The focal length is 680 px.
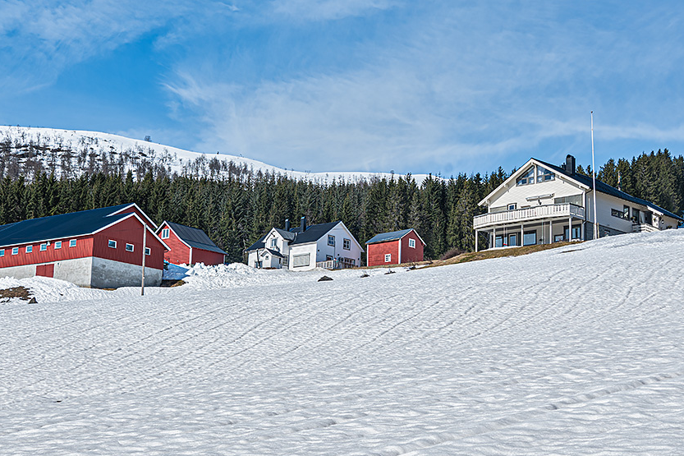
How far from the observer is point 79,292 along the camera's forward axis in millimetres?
44006

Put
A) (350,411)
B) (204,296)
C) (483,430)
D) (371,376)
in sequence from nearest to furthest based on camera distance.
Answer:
(483,430), (350,411), (371,376), (204,296)

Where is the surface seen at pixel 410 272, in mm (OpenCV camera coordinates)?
(4311, 2818, 43535)

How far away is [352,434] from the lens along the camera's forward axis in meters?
9.62

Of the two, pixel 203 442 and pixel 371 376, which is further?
pixel 371 376

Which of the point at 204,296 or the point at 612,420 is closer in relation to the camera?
the point at 612,420

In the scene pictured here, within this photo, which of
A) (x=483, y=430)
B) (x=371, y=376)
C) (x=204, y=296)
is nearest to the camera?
(x=483, y=430)

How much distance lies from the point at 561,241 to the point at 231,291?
3391 cm

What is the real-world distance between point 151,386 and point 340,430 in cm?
779

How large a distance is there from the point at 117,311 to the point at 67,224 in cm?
2827

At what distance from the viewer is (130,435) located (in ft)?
33.7

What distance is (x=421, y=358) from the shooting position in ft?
56.2

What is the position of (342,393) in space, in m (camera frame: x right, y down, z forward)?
(0.01, 3.14, 13.03)

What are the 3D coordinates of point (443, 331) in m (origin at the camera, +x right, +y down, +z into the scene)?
(3.20, 3.26, 21.66)

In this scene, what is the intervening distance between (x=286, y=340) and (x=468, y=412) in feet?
38.4

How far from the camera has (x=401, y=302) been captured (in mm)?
27651

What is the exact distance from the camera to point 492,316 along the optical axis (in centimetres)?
2387

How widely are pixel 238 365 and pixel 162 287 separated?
34.6m

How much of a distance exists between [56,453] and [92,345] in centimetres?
1447

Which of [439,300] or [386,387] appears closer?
[386,387]

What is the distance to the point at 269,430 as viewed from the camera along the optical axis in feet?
33.6

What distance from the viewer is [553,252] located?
159 feet

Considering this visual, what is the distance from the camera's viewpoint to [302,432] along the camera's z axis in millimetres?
9985
